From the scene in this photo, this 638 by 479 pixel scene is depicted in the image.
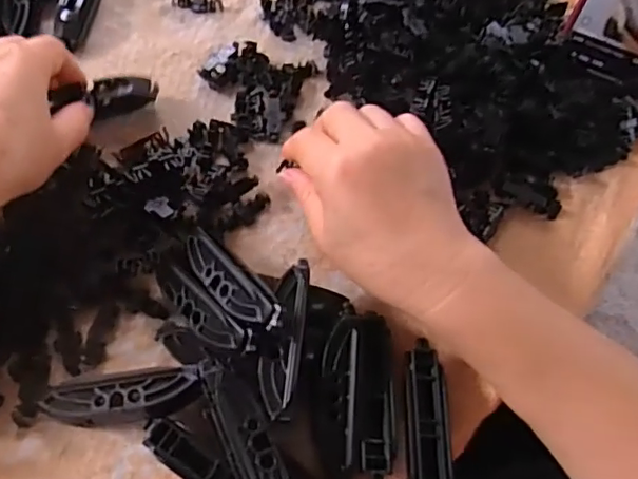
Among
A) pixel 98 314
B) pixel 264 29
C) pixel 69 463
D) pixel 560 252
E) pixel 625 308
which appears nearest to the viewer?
pixel 69 463

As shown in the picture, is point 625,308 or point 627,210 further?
point 625,308

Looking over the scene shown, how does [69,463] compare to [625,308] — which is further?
[625,308]

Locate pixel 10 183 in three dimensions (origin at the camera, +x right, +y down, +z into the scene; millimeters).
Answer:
(-144, -26, 265)

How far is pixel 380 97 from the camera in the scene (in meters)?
0.376

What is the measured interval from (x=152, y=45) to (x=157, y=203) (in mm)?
127

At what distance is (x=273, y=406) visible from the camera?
10.64 inches

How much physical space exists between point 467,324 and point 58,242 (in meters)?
0.216

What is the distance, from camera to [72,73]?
0.332m

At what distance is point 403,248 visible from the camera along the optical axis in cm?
28.9

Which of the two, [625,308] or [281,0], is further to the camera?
[625,308]

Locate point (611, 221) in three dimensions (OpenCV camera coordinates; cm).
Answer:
(17.4, -1.2, 37.3)

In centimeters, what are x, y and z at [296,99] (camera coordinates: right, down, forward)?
(-1.6, -9.1, 38.5)

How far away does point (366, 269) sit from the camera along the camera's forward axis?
0.296 metres

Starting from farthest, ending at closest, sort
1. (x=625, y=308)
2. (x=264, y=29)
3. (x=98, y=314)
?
(x=625, y=308) → (x=264, y=29) → (x=98, y=314)

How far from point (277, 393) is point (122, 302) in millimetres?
102

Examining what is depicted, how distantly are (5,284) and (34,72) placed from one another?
0.110 meters

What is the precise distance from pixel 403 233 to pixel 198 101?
16.9 cm

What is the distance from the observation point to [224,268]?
292mm

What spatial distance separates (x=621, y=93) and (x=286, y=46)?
8.76 inches

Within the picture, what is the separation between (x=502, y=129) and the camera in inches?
14.34

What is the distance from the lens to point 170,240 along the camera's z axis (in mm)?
326

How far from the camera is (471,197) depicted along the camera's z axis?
0.364 meters
